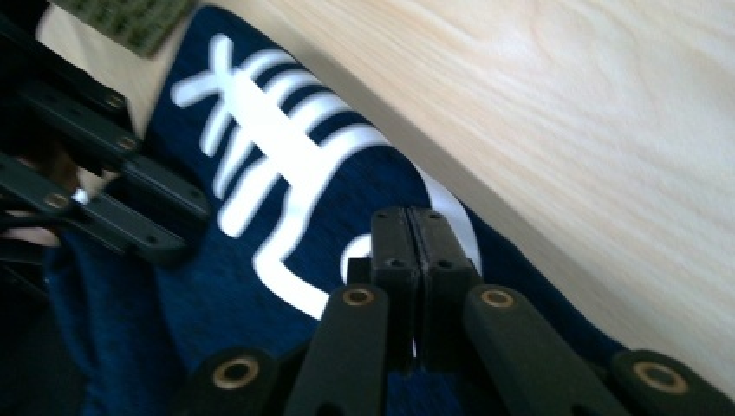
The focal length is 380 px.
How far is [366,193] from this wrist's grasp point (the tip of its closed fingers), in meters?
0.014

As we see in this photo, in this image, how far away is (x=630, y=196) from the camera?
0.372 feet

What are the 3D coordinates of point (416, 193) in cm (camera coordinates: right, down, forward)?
(1.5, -0.4, 11.1)

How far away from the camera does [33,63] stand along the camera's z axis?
0.159 metres

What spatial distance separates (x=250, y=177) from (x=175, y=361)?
8.5cm

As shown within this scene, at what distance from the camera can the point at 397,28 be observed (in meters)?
0.174

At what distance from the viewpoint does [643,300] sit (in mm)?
105

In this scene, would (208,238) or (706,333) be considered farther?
(208,238)

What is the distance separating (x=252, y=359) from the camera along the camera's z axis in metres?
0.057

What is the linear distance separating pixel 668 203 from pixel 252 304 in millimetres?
136

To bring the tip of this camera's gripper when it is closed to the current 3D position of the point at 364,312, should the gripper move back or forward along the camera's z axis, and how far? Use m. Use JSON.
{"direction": "back", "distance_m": 0.048}

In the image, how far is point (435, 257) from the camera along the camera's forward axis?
7.7 centimetres

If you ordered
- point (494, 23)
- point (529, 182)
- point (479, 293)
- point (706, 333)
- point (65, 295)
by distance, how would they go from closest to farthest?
point (479, 293) → point (706, 333) → point (529, 182) → point (494, 23) → point (65, 295)

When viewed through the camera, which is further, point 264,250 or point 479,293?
point 264,250

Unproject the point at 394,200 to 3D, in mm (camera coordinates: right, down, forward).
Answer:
(8, -2, 111)

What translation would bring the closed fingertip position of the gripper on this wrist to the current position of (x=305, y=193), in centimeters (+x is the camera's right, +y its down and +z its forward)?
(-2.8, -1.1, 0.8)

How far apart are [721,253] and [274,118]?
0.139 metres

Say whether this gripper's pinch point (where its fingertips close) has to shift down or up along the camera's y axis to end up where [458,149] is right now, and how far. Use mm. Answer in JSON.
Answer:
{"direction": "up", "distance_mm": 29}

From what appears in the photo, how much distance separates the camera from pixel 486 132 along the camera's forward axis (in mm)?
141

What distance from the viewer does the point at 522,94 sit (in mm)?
138

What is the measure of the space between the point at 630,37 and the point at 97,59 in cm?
38.6

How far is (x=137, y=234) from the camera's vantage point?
5.85 inches

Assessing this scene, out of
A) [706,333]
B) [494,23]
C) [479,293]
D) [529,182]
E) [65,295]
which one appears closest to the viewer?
[479,293]

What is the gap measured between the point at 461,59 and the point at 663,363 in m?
0.129

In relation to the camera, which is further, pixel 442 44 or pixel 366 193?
pixel 442 44

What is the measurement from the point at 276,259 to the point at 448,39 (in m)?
0.115

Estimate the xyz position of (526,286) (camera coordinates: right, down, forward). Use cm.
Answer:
(3.9, 2.0, 9.3)
